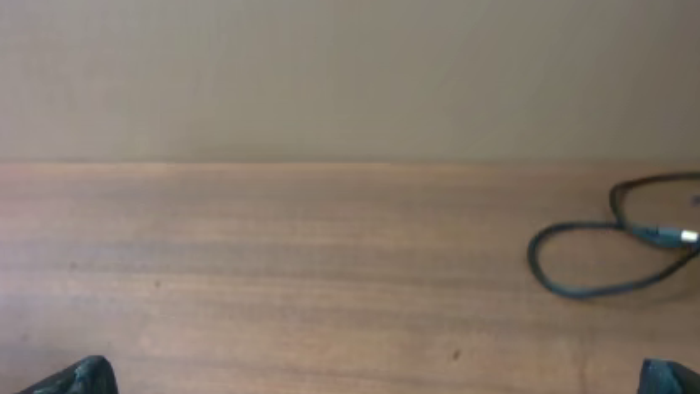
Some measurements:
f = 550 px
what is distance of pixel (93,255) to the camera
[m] 0.520m or so.
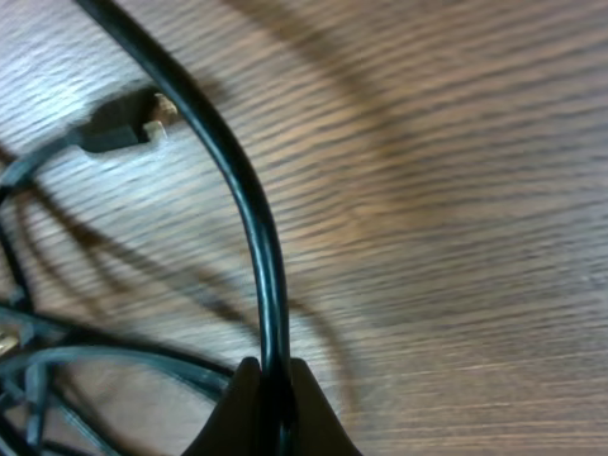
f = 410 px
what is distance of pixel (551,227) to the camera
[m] 0.098m or so.
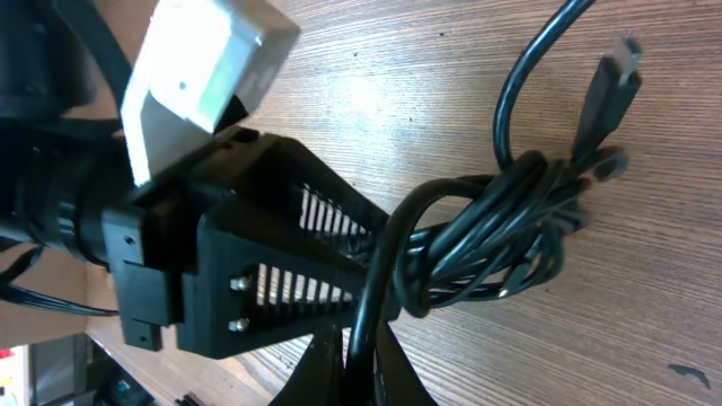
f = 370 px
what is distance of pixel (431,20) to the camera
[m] 0.286m or so.
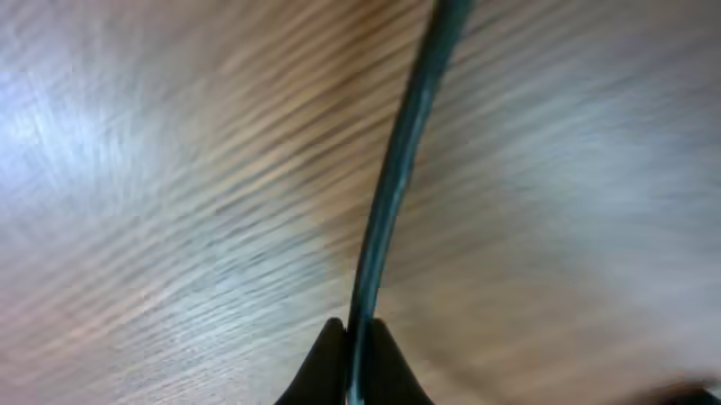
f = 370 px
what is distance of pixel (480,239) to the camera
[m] 0.097m or so.
